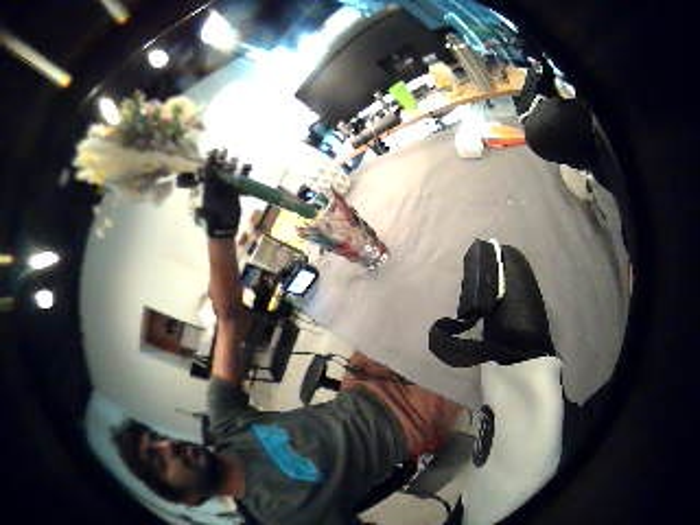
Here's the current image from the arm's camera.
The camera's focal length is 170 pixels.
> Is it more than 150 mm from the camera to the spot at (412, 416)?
yes
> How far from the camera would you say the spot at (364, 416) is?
The camera's distance to the spot at (364, 416) comes out to 369 mm.
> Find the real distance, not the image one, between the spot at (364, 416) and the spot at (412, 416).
The actual distance between the spot at (364, 416) and the spot at (412, 416) is close to 140 mm.
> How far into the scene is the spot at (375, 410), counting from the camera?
The spot at (375, 410) sits 389 mm from the camera.
